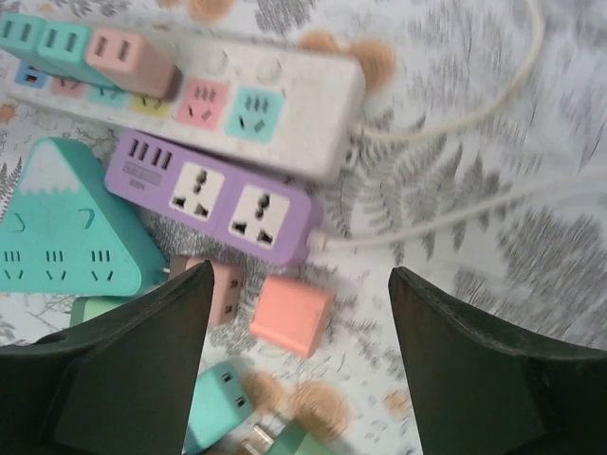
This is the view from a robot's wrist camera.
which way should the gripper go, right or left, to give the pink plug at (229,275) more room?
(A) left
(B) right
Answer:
B
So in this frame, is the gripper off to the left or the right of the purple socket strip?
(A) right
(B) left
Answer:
A
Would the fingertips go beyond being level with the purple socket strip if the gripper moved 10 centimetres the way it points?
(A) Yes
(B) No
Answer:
A
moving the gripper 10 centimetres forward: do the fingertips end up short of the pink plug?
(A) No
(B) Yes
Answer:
A
